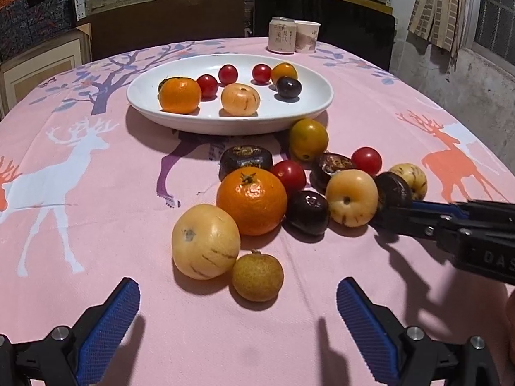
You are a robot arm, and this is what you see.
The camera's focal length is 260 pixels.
Input: I'm wondering whether the small tan longan is less wide than 50 mm. Answer yes or no.
Output: Yes
Input: Tell me if the pale striped melon-pear would slide into a 20 mm opening without touching the sides. Answer yes or no.
Output: No
Input: Estimate depth: the pale striped melon-pear.
Output: 131 mm
